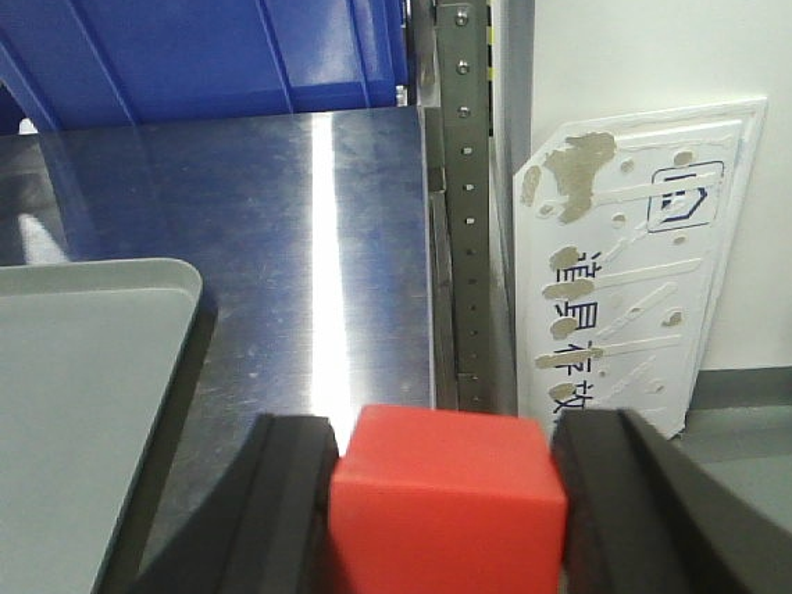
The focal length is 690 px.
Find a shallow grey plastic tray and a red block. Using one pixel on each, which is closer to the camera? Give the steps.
Shallow grey plastic tray: pixel (93, 333), depth ≈ 38.3 cm
Red block: pixel (449, 503), depth ≈ 9.4 cm
Comparison: 9.4 < 38.3
Closer: red block
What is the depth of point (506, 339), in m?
1.107
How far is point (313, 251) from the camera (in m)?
0.434
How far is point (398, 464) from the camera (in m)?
0.099
